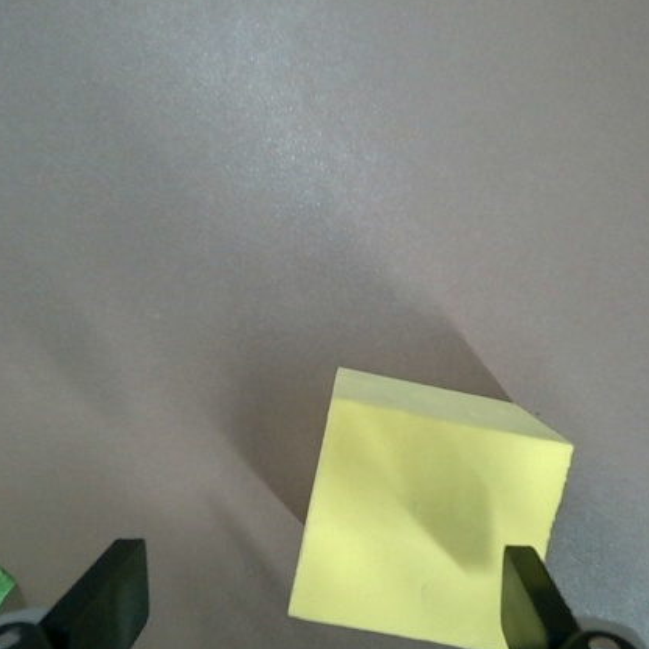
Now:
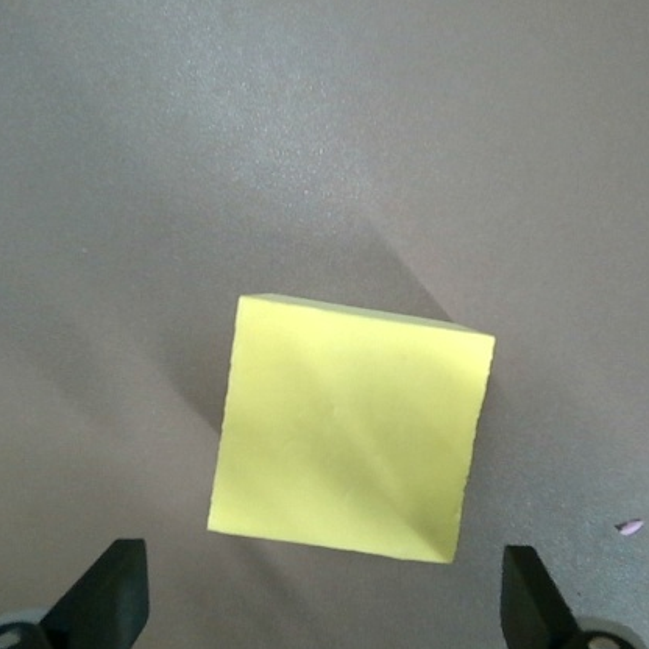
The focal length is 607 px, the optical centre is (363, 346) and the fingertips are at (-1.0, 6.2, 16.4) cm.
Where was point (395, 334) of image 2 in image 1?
[479, 438]
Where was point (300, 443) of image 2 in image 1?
[383, 536]
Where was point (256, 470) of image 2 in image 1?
[339, 560]
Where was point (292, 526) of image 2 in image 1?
[369, 615]
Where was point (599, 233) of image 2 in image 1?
out of view
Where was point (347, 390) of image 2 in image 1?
[430, 488]
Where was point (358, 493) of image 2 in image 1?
[436, 587]
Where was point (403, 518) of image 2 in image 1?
[478, 613]
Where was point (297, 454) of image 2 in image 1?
[379, 547]
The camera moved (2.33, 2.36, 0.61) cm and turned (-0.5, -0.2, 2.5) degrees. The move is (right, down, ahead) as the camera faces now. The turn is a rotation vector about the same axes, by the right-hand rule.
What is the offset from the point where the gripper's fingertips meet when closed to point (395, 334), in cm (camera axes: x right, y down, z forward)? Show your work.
Match in image 1: (479, 438)
Lens distortion: small
Corrected for the turn = (479, 438) rotated by (0.5, 0.2, -2.5) degrees = (485, 427)
Shift in y = 427 − 334 = 93 px
Pixels from centre = 427 − 346 = 81 px
Depth = (focal length × move down − pixels from centre × move ahead) / shift = (607 × 2.36 − 81 × 0.61) / 93 = (1432.52 − 49.41) / 93 = 1383.11 / 93 = 14.9 cm
Right of the camera = (x − centre x) × depth / focal length = (395 − 363) × 14.9 / 607 = 0.8 cm
Down from the camera = (y − centre y) × depth / focal length = (334 − 346) × 14.9 / 607 = -0.3 cm
From the fingertips = (right, down, depth) − fingertips = (0.8, -0.3, 14.9) − (-1.0, 6.2, 16.4) = (1.8, -6.5, -1.5) cm
Would closing now pinch that exact spot? no
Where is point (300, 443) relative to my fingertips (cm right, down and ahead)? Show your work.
Match in image 1: (383, 536)
Lens distortion: small
Corrected for the turn = (383, 536) rotated by (0.5, 0.2, -2.5) degrees = (393, 529)
Shift in x = 393 − 300 = 93 px
Pixels from centre = 393 − 363 = 30 px
Depth = (focal length × move right − pixels from centre × move ahead) / shift = (607 × 2.33 − 30 × 0.61) / 93 = (1414.31 − 18.3) / 93 = 1396.01 / 93 = 15.0 cm
Right of the camera = (x − centre x) × depth / focal length = (300 − 363) × 15.0 / 607 = -1.6 cm
Down from the camera = (y − centre y) × depth / focal length = (443 − 346) × 15.0 / 607 = 2.4 cm
From the fingertips = (right, down, depth) − fingertips = (-1.6, 2.4, 15.0) − (-1.0, 6.2, 16.4) = (-0.6, -3.8, -1.4) cm
Would closing now pinch that exact spot? no
